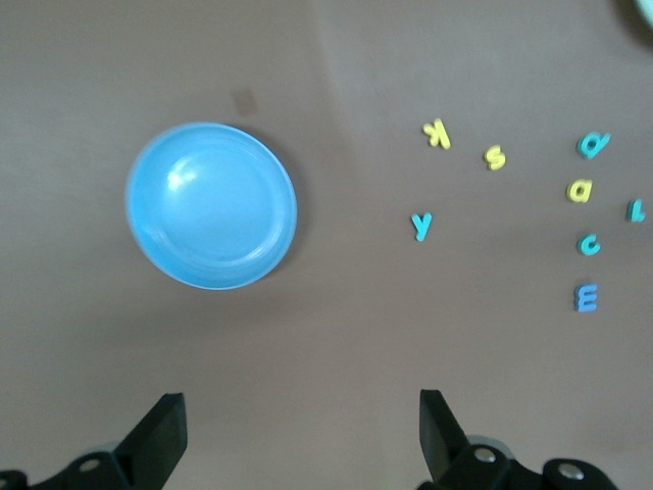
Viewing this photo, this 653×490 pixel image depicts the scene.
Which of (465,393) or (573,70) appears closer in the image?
(573,70)

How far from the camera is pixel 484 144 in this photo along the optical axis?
0.472 meters

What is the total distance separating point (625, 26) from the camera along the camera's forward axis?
1.443 ft

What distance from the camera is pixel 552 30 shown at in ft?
1.445

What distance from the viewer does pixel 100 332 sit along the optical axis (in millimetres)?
530

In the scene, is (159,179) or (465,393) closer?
(159,179)

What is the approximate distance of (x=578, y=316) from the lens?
528mm

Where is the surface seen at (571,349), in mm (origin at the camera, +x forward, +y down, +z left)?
(540, 138, -333)

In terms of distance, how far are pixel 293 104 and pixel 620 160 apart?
0.401 m

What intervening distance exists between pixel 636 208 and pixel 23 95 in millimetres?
746

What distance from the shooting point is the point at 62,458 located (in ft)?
1.906

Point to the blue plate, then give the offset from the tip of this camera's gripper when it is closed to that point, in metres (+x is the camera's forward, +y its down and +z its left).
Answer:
(211, 207), offset (0.320, -0.113, 0.134)

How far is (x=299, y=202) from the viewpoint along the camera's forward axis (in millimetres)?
488

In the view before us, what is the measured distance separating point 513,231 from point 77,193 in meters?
0.547

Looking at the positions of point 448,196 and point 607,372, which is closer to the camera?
point 448,196

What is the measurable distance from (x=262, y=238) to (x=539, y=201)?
0.347 meters

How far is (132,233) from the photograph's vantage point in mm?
497

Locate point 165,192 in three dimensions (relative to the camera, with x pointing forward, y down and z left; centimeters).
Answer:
(47.6, -6.9, 19.8)
